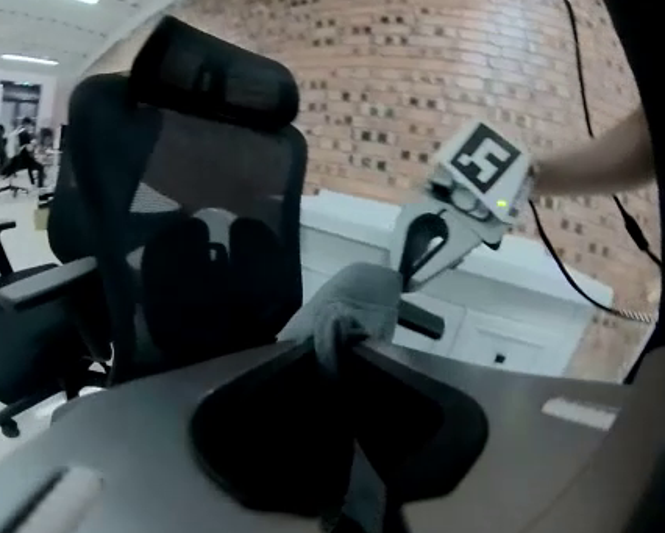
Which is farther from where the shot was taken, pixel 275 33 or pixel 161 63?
pixel 275 33

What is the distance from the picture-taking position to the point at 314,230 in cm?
60.4

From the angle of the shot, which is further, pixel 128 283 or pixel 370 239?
pixel 370 239

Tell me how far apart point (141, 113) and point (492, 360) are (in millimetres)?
838

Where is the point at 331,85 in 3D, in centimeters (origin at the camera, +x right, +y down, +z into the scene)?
(0.3, -86.7, 92.8)

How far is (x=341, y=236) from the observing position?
573 millimetres

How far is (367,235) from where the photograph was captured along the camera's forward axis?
0.537 meters

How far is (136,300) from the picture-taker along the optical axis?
0.978 ft

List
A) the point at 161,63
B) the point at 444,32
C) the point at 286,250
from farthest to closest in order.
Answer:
the point at 444,32, the point at 286,250, the point at 161,63

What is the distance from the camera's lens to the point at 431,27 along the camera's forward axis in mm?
683

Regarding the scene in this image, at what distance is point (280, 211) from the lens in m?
0.463

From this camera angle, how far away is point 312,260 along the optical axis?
636 millimetres

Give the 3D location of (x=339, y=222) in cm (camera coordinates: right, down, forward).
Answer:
(1.7, -10.5, 56.0)

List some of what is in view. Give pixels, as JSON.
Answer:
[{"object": "office chair", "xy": [195, 236]}, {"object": "grey garment", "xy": [352, 307]}]

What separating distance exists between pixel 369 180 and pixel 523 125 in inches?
28.16

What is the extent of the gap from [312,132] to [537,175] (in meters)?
1.038

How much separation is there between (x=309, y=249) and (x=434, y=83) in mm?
893

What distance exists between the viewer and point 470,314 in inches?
19.49
